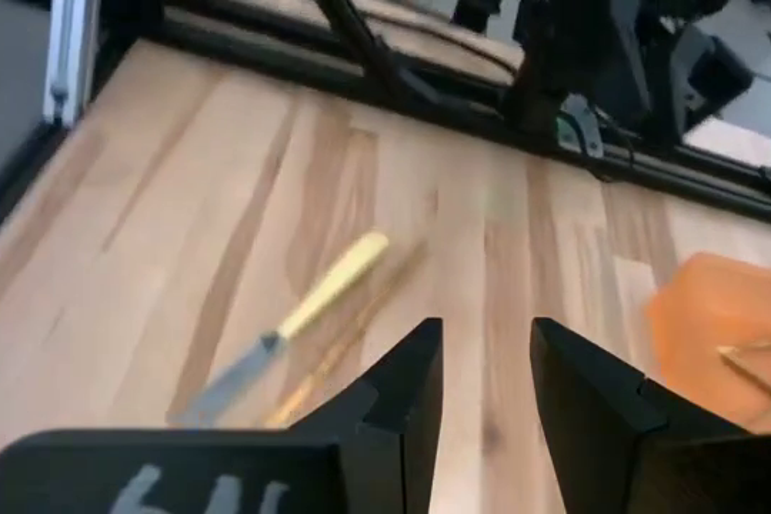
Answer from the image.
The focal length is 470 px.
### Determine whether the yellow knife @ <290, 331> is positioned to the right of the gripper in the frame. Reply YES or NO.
NO

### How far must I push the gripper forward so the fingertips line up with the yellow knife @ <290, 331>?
16.7 cm

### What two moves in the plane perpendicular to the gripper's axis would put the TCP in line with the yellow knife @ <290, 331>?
11.1 cm left / 9.3 cm down

